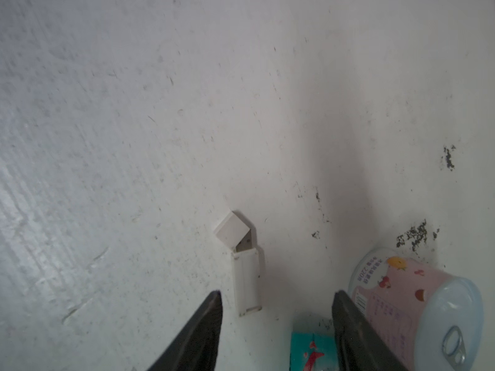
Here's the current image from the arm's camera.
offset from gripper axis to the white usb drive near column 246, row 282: left: 2.2 centimeters / down: 3.0 centimeters
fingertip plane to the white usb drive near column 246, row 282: 3.5 centimeters
